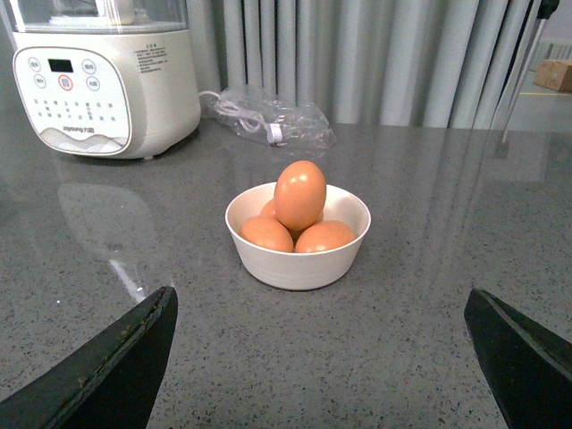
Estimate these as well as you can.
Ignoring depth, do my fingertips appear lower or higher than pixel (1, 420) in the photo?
higher

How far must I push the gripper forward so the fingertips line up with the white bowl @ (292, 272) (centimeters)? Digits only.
12.8

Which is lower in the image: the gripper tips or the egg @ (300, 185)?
the gripper tips

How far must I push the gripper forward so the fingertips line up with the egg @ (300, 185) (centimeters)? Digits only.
17.4

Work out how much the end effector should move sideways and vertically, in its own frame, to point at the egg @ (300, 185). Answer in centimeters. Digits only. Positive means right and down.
[0.2, 4.5]

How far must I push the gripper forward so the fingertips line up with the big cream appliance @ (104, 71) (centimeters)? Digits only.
36.7

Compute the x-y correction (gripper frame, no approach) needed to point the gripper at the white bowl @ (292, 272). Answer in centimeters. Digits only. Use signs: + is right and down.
[-0.4, 9.2]

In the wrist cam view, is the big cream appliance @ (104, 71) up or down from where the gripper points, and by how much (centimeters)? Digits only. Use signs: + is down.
-1.3

